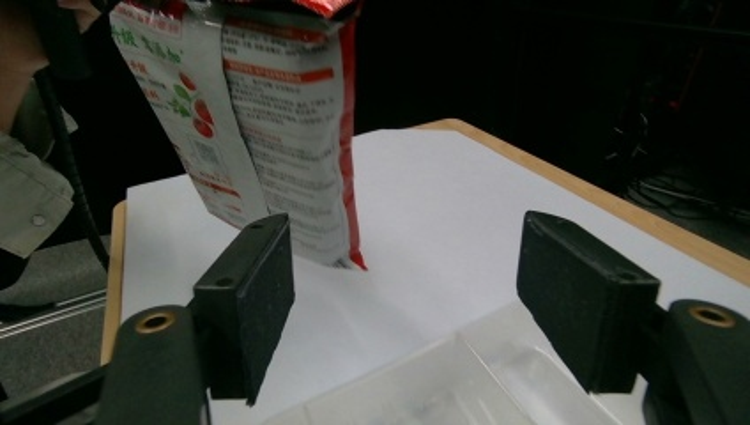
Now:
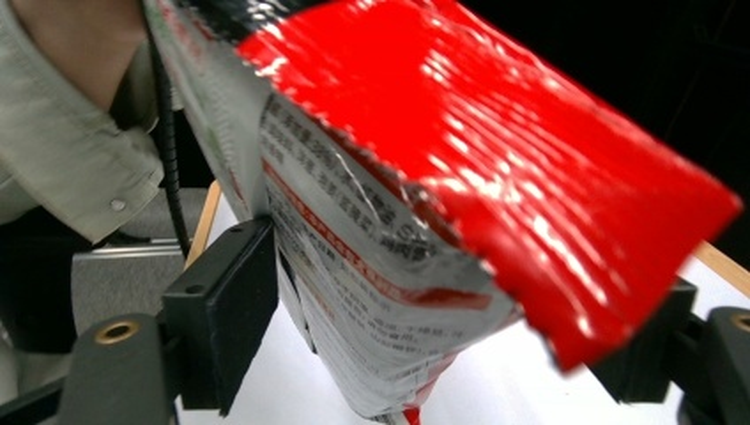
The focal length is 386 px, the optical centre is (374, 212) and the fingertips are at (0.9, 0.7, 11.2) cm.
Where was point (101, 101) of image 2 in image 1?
[5, 128]
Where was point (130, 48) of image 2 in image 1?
[28, 77]
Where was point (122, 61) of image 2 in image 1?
[22, 89]
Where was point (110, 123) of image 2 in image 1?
[20, 145]
